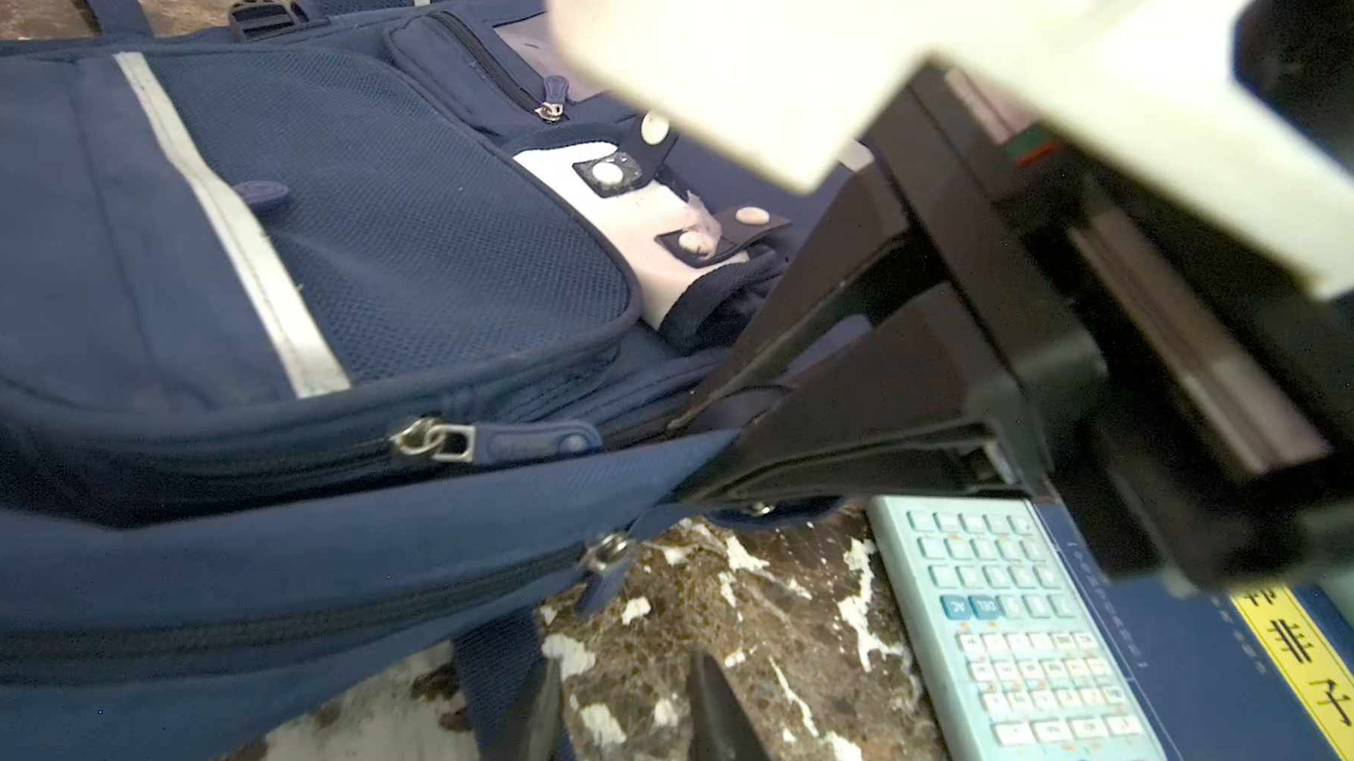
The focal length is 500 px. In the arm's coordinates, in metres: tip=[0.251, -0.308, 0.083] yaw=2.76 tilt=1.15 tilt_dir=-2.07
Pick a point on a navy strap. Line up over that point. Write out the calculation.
Navy strap: pixel (116, 10)
Going straight down, the gripper lands at: (555, 739)
Offset right in the image: about -0.280 m
Offset up in the image: about 0.330 m
Image right, in the arm's axes = (cos(yaw), sin(yaw)) = (cos(2.76), sin(2.76)) = (-0.928, 0.372)
Image up, in the arm's axes = (-sin(yaw), cos(yaw)) = (-0.372, -0.928)
Move = offset right * image right + offset up * image up = -0.280 * (-0.928, 0.372) + 0.330 * (-0.372, -0.928) = (0.137, -0.410) m
Target = tip + move = (0.251, -0.308) + (0.137, -0.410) = (0.388, -0.718) m
Length of the move = sqrt(0.137^2 + (-0.410)^2) = 0.432 m
Lined up to begin with (within 0.02 m)? 0.432 >= 0.02, so no
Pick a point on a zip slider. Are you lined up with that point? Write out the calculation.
Zip slider: pixel (557, 88)
Going straight down, the gripper lands at: (555, 739)
Offset right in the image: about -0.026 m
Offset up in the image: about 0.253 m
Image right, in the arm's axes = (cos(yaw), sin(yaw)) = (cos(2.76), sin(2.76)) = (-0.928, 0.372)
Image up, in the arm's axes = (-sin(yaw), cos(yaw)) = (-0.372, -0.928)
Move = offset right * image right + offset up * image up = -0.026 * (-0.928, 0.372) + 0.253 * (-0.372, -0.928) = (-0.070, -0.244) m
Target = tip + move = (0.251, -0.308) + (-0.070, -0.244) = (0.181, -0.552) m
Length of the move = sqrt((-0.070)^2 + (-0.244)^2) = 0.254 m
Lined up (within 0.02 m)? 0.254 >= 0.02, so no
